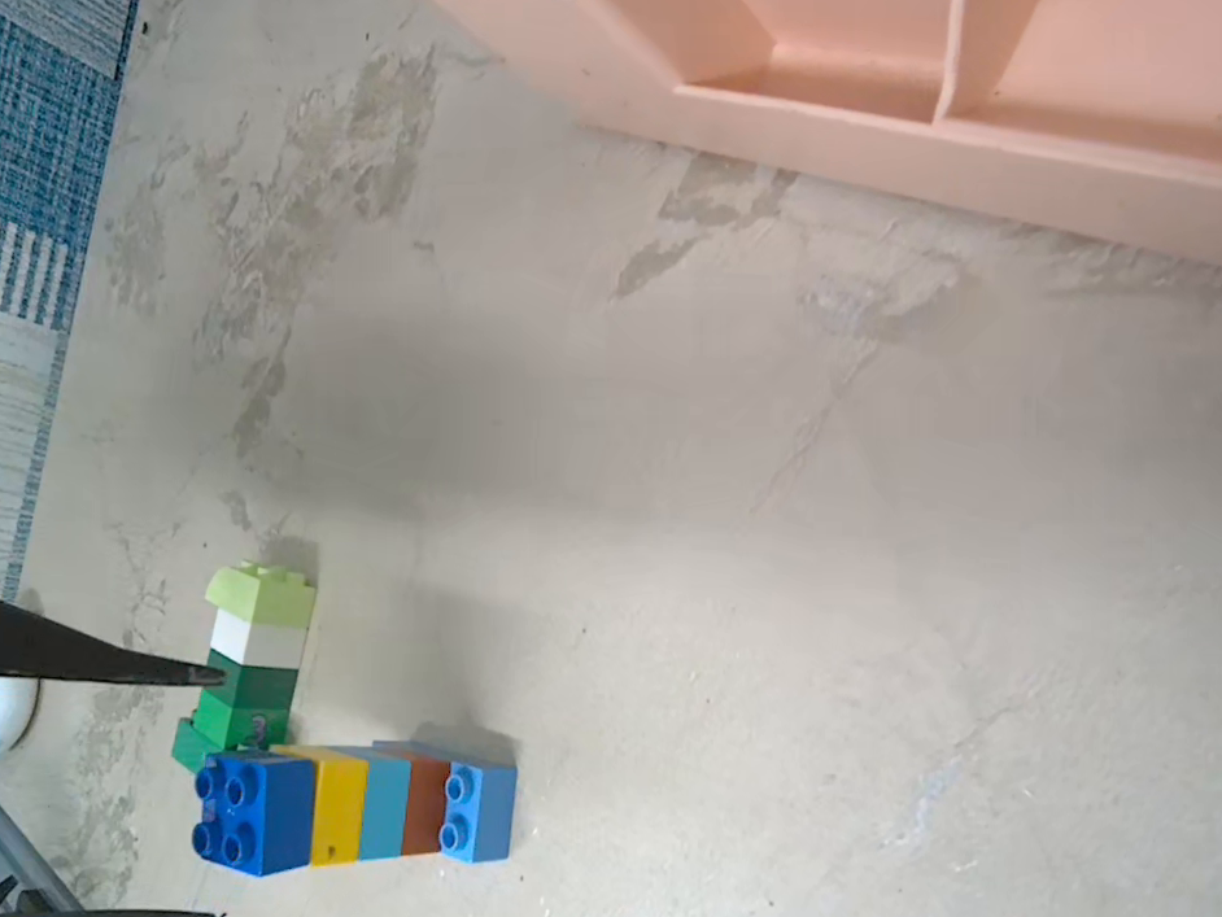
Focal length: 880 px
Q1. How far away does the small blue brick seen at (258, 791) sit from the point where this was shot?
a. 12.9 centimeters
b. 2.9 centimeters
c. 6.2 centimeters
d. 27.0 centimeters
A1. d. 27.0 centimeters

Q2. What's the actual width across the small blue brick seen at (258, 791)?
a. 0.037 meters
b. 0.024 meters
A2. a. 0.037 meters

